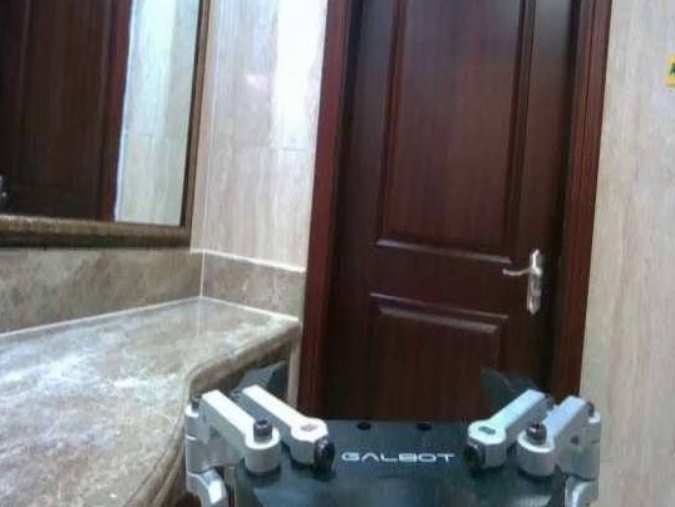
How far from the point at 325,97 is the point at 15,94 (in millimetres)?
1313

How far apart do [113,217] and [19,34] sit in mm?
782

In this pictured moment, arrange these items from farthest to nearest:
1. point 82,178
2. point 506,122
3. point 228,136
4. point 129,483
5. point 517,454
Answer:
1. point 82,178
2. point 228,136
3. point 506,122
4. point 129,483
5. point 517,454

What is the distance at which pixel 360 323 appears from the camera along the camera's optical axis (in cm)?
137.0

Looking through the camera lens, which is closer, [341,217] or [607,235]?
[607,235]

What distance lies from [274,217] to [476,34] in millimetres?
800

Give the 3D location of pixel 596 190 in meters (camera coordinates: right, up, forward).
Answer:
(0.730, 0.134, 1.088)

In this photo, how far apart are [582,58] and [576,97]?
8.4 centimetres

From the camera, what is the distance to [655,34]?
1071 millimetres

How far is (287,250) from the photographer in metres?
1.338

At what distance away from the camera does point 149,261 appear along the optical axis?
3.855 ft

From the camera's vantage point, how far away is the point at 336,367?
1.387 metres

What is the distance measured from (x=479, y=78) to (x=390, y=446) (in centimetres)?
132.2

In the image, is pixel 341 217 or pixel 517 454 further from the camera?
pixel 341 217

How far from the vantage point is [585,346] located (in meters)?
1.106

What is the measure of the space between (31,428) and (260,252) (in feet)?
2.810

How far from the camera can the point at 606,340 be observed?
42.97 inches

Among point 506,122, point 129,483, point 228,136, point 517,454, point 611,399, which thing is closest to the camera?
point 517,454

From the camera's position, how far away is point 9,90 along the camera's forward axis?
1709 millimetres

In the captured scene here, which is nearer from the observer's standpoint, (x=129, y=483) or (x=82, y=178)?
(x=129, y=483)

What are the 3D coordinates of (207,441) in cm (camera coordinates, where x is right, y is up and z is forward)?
(-4.9, -5.3, 15.9)

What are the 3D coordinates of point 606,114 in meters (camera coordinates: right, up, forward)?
(0.773, 0.298, 1.102)

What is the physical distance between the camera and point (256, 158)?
4.530 ft
